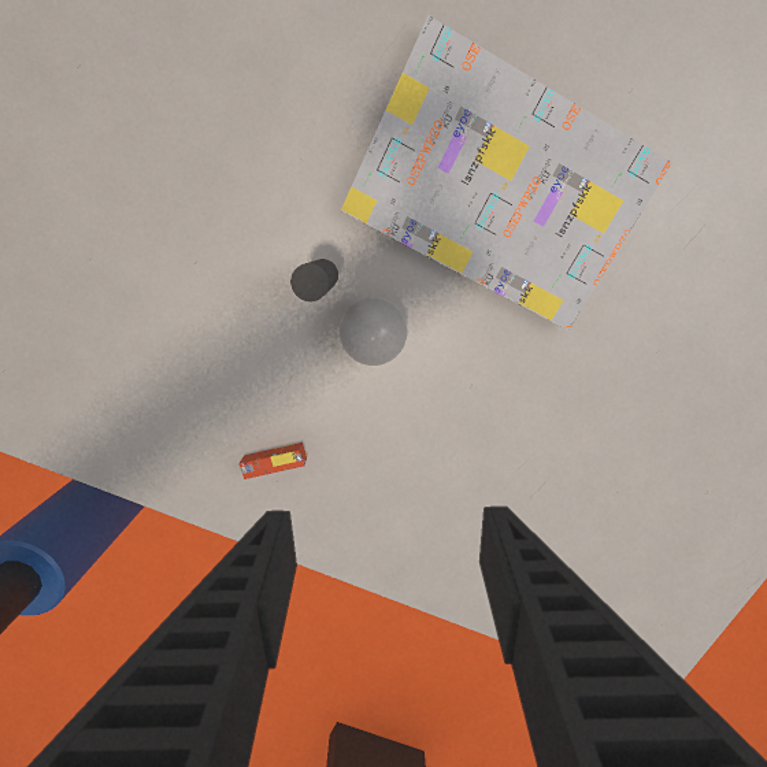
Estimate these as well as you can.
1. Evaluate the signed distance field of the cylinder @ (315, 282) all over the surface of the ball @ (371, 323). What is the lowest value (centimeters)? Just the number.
2.1
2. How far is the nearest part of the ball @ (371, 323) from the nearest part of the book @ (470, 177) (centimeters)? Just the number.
4.6
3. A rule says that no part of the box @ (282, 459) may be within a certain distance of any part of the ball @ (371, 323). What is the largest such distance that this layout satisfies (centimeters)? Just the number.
10.2
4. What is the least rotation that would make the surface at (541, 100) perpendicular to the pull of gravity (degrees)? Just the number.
0
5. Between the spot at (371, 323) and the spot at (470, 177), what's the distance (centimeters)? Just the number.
13.7
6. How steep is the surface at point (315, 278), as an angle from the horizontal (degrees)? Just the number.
0
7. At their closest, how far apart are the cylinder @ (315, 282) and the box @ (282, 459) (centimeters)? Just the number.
14.5
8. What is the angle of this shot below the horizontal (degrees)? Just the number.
73
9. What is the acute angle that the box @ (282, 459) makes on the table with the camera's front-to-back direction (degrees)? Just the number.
78
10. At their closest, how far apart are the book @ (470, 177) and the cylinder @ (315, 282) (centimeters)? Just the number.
4.0
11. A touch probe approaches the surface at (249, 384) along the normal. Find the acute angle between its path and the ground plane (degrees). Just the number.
90
